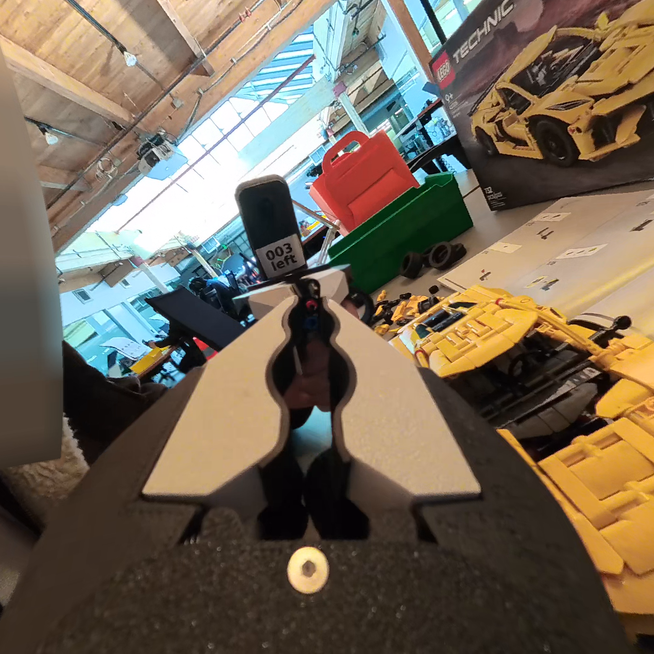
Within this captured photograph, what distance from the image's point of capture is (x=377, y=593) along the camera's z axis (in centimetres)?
4.6

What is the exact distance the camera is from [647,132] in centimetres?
35.8

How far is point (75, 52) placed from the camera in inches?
129.49

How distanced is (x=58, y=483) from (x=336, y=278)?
0.298 meters

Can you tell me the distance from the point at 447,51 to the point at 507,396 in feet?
1.783

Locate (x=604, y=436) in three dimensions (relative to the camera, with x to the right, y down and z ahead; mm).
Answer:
(117, 47, 147)

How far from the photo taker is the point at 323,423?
38.3cm

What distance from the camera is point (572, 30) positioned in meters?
0.362

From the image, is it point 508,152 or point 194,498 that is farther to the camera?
point 508,152

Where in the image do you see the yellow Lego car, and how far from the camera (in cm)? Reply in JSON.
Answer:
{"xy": [565, 436], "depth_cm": 16.3}

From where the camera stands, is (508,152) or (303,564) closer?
(303,564)

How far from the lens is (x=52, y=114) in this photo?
12.199 feet

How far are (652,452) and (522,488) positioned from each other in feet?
0.368

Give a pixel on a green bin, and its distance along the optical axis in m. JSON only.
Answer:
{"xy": [400, 231], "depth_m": 0.633}

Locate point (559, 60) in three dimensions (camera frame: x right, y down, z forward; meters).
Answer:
(0.250, -0.287, 0.388)

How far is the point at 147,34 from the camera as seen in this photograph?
3.692 meters

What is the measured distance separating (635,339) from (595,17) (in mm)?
354

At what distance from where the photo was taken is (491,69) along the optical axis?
463 millimetres
